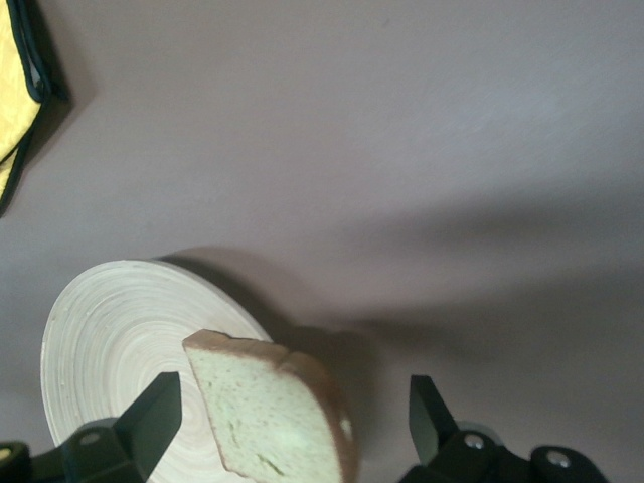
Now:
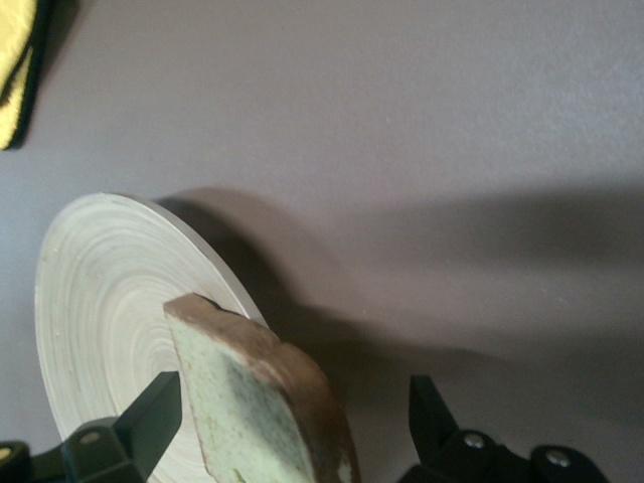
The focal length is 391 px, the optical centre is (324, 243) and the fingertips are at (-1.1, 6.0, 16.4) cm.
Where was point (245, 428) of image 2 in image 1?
[270, 416]
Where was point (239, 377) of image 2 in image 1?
[265, 379]
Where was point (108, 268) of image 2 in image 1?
[117, 318]
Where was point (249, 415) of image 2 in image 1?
[273, 404]
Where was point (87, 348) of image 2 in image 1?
[92, 392]
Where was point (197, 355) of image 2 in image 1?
[221, 374]
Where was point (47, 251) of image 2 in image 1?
[57, 310]
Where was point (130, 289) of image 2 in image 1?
[138, 334]
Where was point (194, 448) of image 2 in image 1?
[210, 457]
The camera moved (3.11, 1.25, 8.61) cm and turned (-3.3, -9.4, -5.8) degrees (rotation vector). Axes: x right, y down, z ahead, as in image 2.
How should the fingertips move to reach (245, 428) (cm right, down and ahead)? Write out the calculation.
In image 1: (270, 416)
Lens distortion: small
Without the rotation = (270, 416) rotated by (3.3, 9.4, 5.8) degrees = (319, 385)
Parallax in x = 319 - 245 = 74 px
Pixels from centre = 319 - 324 = -5 px
Depth = (focal length * move right - pixels from centre * move ahead) / parallax = (391 * 3.11 - (-5) * 8.61) / 74 = (1216.01 - (-43.05)) / 74 = 1259.06 / 74 = 17.0 cm
Right of the camera: about -3.5 cm
Down from the camera: about 8.2 cm
Offset = (right, down, depth) - fingertips = (-3.5, 8.2, 17.0) - (-1.1, 6.0, 16.4) = (-2.4, 2.2, 0.6) cm
Between the fingers? no
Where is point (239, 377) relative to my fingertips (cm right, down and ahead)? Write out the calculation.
In image 1: (265, 379)
Lens distortion: small
Without the rotation = (265, 379) rotated by (3.3, 9.4, 5.8) degrees = (318, 349)
Parallax in x = 318 - 239 = 79 px
Pixels from centre = 318 - 324 = -6 px
Depth = (focal length * move right - pixels from centre * move ahead) / parallax = (391 * 3.11 - (-6) * 8.61) / 79 = (1216.01 - (-51.66)) / 79 = 1267.67 / 79 = 16.0 cm
Right of the camera = (x - centre x) * depth / focal length = (239 - 324) * 16.0 / 391 = -3.5 cm
Down from the camera = (y - centre y) * depth / focal length = (377 - 243) * 16.0 / 391 = 5.5 cm
Offset = (right, down, depth) - fingertips = (-3.5, 5.5, 16.0) - (-1.1, 6.0, 16.4) = (-2.4, -0.5, -0.4) cm
Between the fingers? maybe
